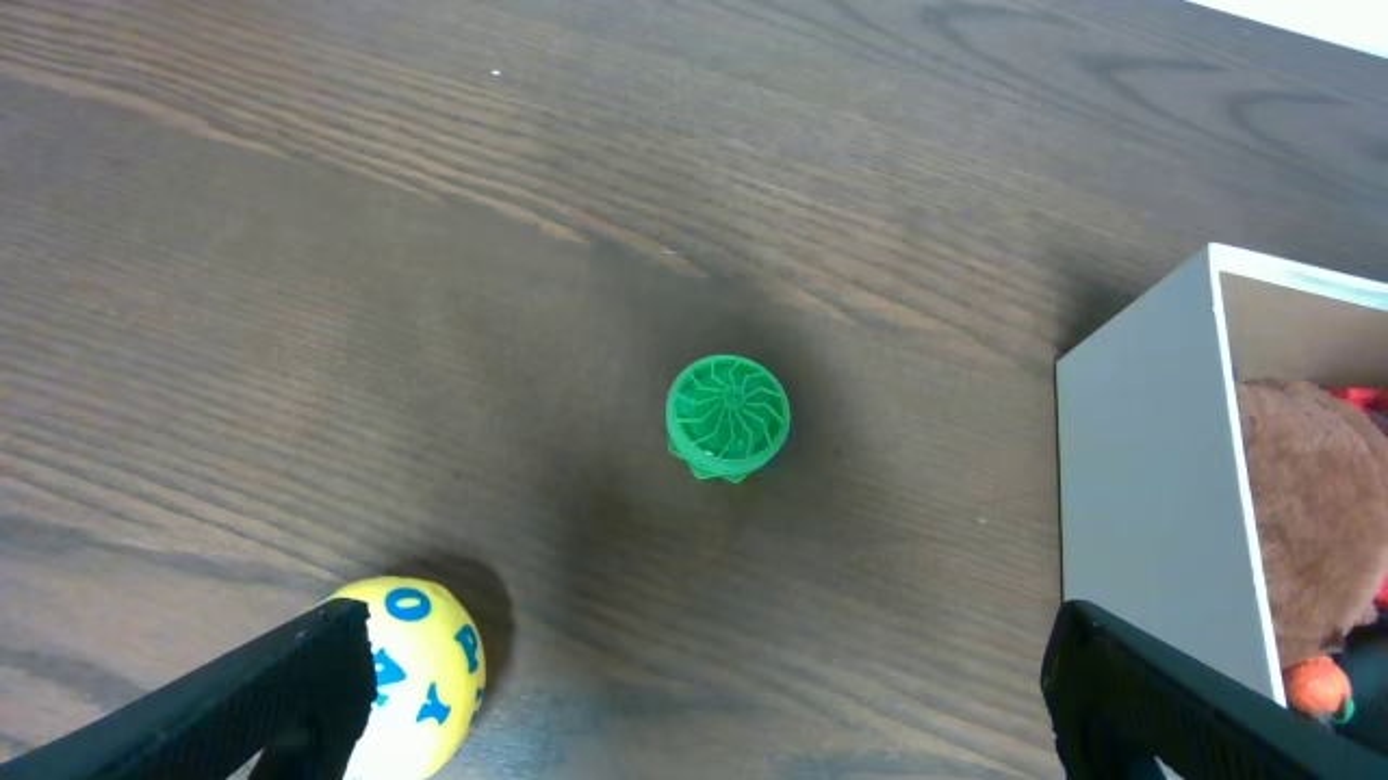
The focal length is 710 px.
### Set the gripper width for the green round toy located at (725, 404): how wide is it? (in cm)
5.1 cm.

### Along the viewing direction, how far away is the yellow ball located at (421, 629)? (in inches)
8.4 in.

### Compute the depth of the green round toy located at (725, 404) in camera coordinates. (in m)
0.292 m.

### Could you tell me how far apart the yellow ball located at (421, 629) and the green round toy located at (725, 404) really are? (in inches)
5.5 in.

